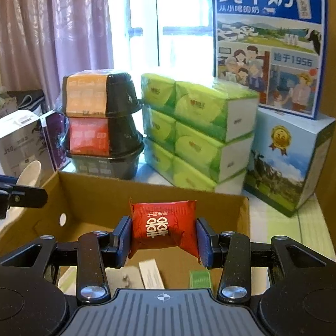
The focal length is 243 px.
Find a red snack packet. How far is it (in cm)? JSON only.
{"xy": [162, 225], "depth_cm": 11.1}
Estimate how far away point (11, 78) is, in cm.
151.5
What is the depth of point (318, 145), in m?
0.379
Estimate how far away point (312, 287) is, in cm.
5.2
